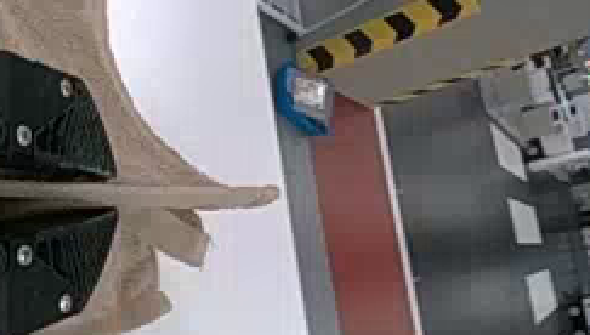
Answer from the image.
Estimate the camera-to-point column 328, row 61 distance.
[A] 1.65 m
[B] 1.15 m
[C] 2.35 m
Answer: C
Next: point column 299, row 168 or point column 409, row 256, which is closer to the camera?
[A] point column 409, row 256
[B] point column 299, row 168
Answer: B
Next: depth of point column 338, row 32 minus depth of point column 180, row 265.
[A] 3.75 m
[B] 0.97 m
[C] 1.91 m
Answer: C
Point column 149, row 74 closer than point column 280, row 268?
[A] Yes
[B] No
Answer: A
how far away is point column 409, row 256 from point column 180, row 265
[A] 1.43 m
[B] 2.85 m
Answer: B
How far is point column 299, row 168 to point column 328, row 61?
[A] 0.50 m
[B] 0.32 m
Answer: A
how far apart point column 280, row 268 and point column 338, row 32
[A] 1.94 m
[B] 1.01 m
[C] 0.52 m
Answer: A
